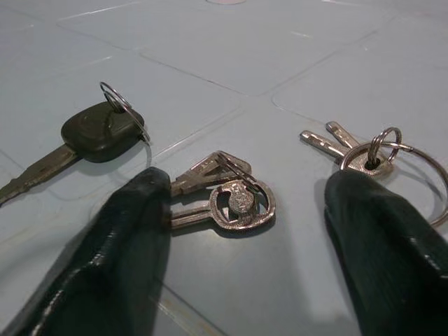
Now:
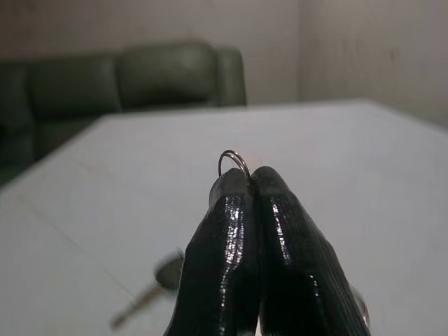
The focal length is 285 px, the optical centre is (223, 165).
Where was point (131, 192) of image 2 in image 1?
[56, 33]
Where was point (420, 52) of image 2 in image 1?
out of view
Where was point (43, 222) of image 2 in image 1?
out of view
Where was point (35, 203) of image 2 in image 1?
out of view
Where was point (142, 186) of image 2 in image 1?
[73, 26]
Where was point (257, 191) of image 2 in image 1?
on the gripper
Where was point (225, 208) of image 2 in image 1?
on the gripper
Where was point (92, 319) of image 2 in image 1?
out of view
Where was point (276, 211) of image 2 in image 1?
on the gripper
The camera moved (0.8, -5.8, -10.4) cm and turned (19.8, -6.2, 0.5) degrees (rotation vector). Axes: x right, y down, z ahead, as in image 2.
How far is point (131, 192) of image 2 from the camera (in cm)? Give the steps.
In image 1: (56, 33)
Lens distortion: small
Corrected for the turn = (56, 33) rotated by (-19.8, 6.2, -0.5) degrees = (107, 145)
Shift in y = 145 - 192 = -47 px
Pixels from centre = 145 - 165 = -20 px
Depth = (focal length * move down - pixels from centre * move ahead) / shift = (285 * (-5.8) - (-20) * (-10.4)) / (-47) = (-1653 - 208) / (-47) = -1861 / (-47) = 39.6 cm
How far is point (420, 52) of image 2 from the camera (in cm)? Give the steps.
In image 1: out of view, so can't triangulate
Estimated depth: about 80.6 cm
